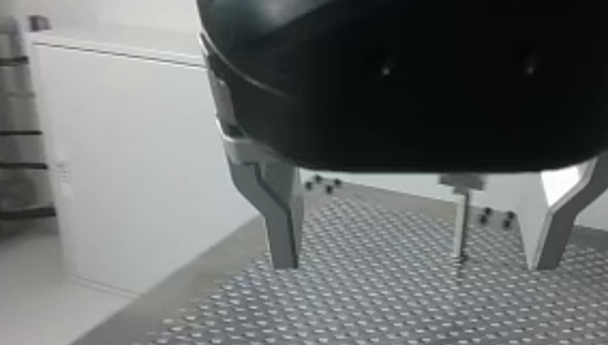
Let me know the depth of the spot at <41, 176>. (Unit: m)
2.222 m

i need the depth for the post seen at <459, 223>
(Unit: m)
0.679 m

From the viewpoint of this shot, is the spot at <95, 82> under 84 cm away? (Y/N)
N

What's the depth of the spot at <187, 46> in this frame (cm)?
161.1 cm

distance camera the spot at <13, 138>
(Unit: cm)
217.3 cm

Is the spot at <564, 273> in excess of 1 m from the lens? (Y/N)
N

